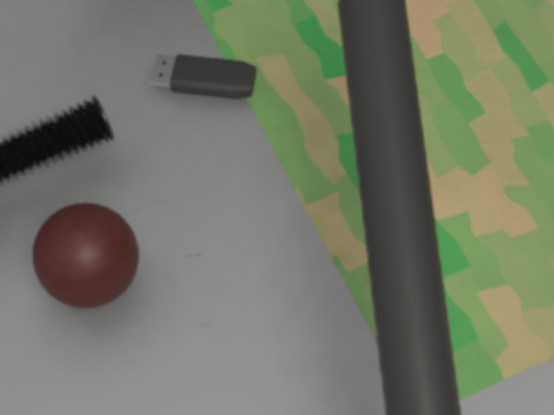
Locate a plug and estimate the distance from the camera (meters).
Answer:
[205,76], 0.535 meters

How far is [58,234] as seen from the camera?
1.530 feet

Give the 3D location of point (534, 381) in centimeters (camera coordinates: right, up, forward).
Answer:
(9.4, -6.4, 47.0)

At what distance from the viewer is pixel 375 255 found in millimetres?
381

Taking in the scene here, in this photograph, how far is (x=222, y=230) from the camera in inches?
20.01

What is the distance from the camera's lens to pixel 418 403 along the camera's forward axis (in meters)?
0.36

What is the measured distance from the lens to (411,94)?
0.40 metres

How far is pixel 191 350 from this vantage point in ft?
1.58

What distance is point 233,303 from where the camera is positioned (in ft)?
1.61

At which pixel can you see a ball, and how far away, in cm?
(85, 255), 46.3 cm

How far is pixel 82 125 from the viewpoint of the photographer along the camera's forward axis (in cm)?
50.6
